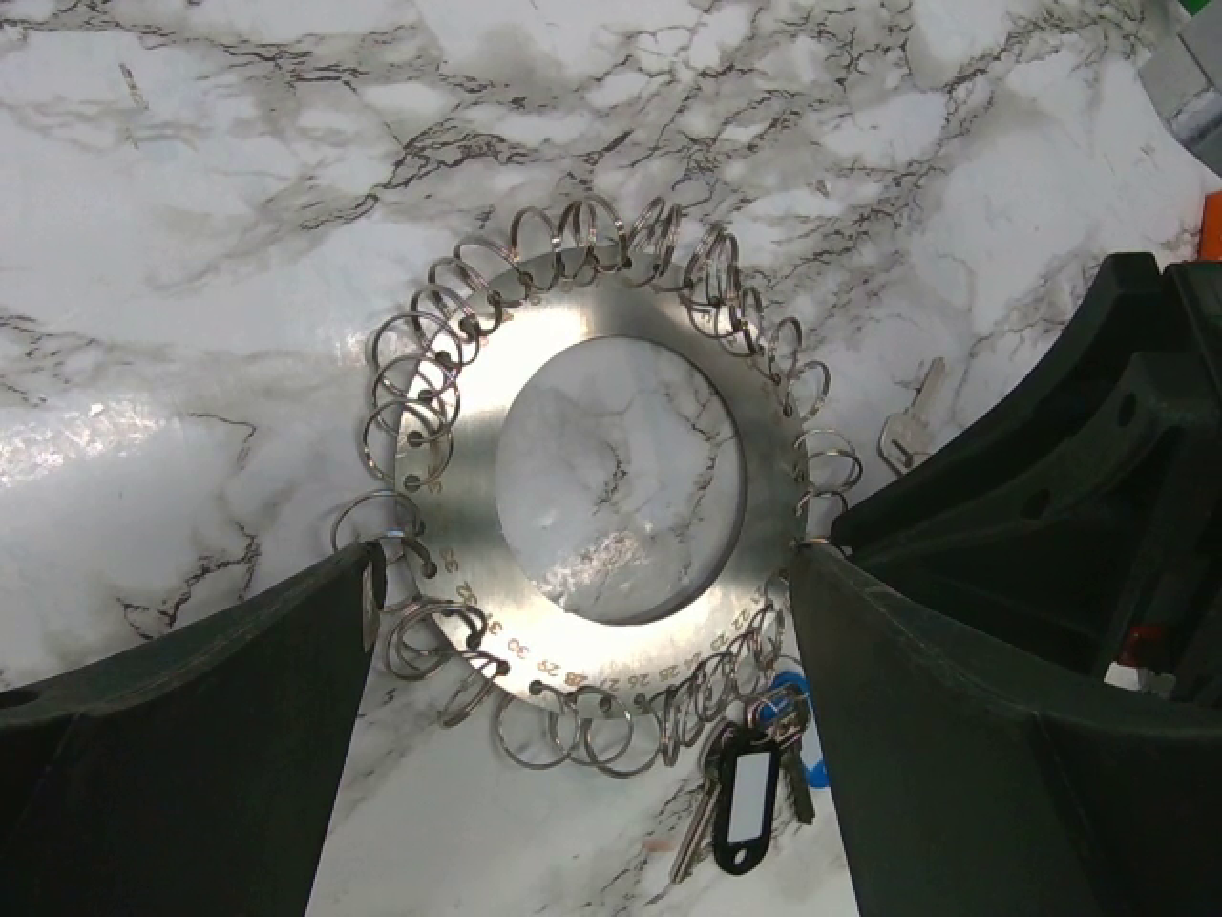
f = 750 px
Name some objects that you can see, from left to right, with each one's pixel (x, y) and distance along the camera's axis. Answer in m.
1. small metal key ring: [474, 618]; 0.199 m
2. small metal key ring: [480, 660]; 0.200 m
3. metal ring plate: [543, 642]; 0.211 m
4. silver key: [684, 862]; 0.237 m
5. small metal key ring: [722, 661]; 0.245 m
6. black key tag: [749, 759]; 0.246 m
7. silver key: [793, 765]; 0.257 m
8. orange object: [1142, 644]; 0.197 m

